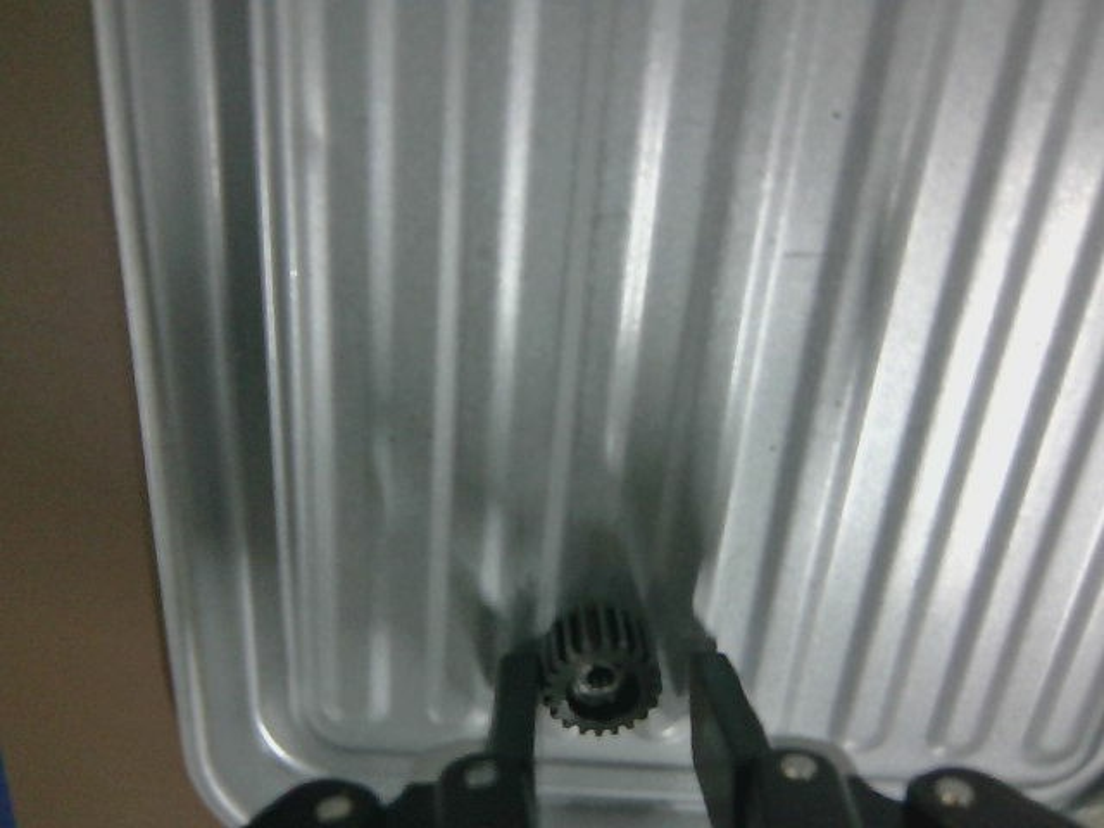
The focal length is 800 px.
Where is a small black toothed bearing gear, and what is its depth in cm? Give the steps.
Location: (604, 685)
Edge pixels: (598, 604), (604, 731)
Span in the image = √((604 - 598)² + (731 - 604)²) = 127 px
Real span ≈ 2.3 cm
Distance = focal length · real span / span in the image = 800 · 2.3 / 127 = 14.5 cm
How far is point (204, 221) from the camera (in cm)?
12.3
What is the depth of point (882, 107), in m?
0.12
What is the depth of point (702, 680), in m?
0.14
